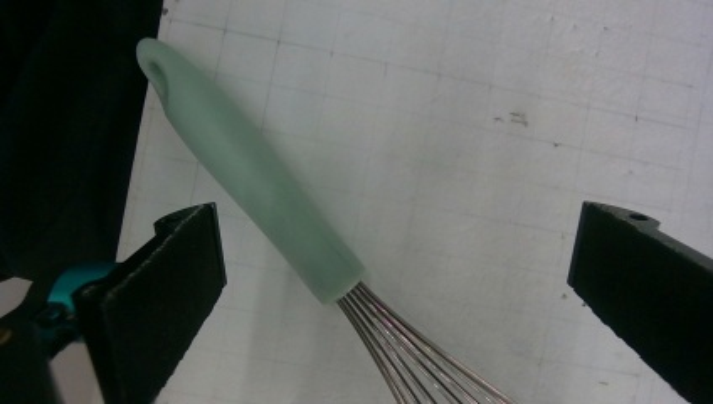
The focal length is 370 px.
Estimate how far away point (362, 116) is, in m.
0.157
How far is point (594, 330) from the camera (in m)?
0.162
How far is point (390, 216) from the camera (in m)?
0.158
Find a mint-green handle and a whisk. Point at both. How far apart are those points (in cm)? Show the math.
Mint-green handle: at (226, 142), depth: about 14.4 cm
Whisk: at (426, 377), depth: about 15.9 cm
Gap in the image plane: about 12.9 cm
Depth gap = 15.9 - 14.4 = 1.5 cm
Straight-line distance = sqrt(gap in the image plane^2 + depth gap^2) = sqrt(12.9^2 + 1.5^2) = 13.0 cm
